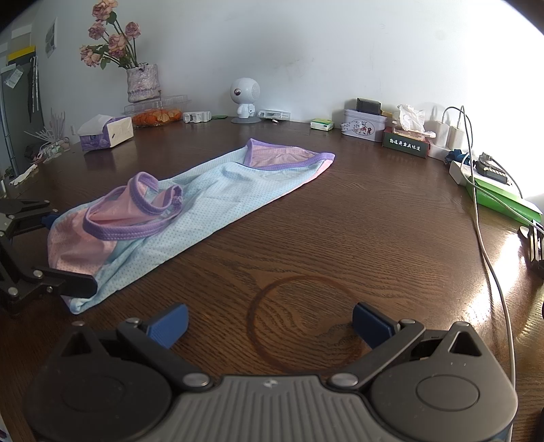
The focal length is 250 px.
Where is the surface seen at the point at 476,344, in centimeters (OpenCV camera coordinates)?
(7.2, 3.4, 6.2)

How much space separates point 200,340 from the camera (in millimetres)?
147

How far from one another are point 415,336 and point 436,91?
647 mm

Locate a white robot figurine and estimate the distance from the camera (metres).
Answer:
(245, 99), 0.604 metres

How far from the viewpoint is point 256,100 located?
0.688m

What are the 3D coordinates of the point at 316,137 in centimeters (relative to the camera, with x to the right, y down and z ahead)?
(10.0, -24.6, 52.0)

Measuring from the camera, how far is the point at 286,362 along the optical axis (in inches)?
5.36

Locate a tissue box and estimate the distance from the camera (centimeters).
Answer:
(105, 133), 50.4 centimeters

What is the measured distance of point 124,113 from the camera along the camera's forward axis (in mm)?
817

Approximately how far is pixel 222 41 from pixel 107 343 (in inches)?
34.87

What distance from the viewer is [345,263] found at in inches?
7.92

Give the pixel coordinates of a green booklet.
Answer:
(507, 201)

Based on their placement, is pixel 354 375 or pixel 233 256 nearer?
pixel 354 375

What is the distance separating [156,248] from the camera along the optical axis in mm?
191

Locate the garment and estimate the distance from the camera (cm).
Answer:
[211, 194], 24.8 cm

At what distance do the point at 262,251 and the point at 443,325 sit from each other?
0.513 feet

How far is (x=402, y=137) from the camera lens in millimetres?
458

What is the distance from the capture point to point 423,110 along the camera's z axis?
47.2 centimetres

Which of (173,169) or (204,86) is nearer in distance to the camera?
(173,169)

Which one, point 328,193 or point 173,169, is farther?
point 173,169

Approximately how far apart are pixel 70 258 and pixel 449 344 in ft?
0.758

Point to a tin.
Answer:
(364, 128)
